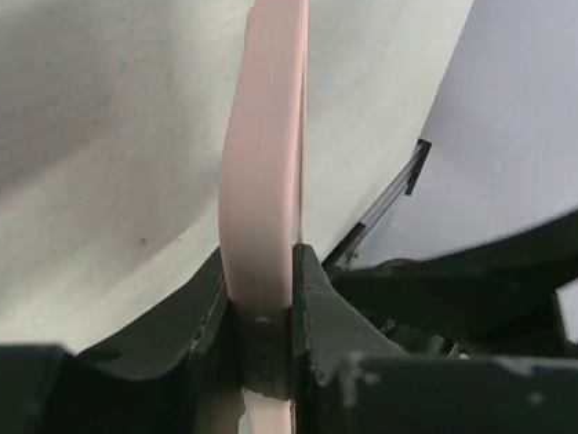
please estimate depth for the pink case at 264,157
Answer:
That's 3.4 in.
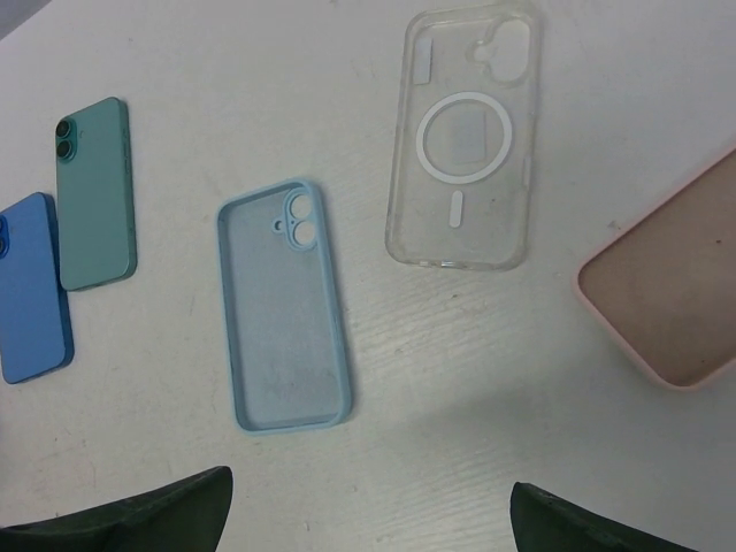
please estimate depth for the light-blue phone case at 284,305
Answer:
That's 10.6 in.
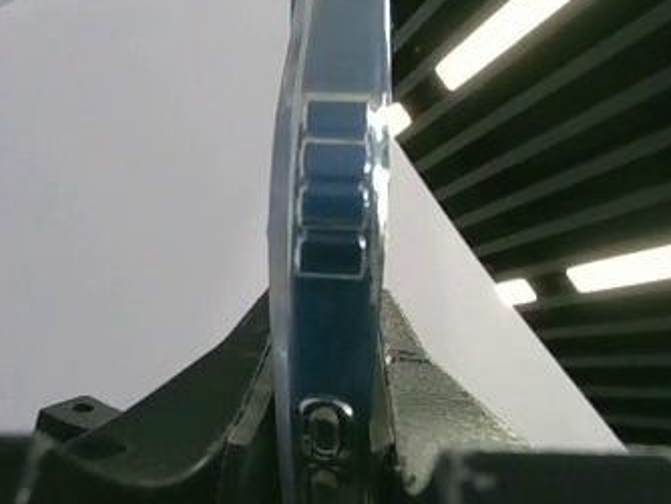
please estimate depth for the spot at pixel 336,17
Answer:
That's 3.6 in.
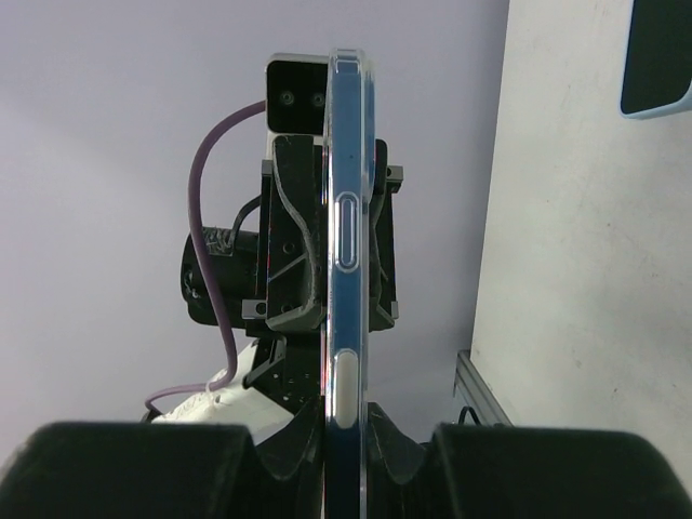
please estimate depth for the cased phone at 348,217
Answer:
That's 4.1 in.
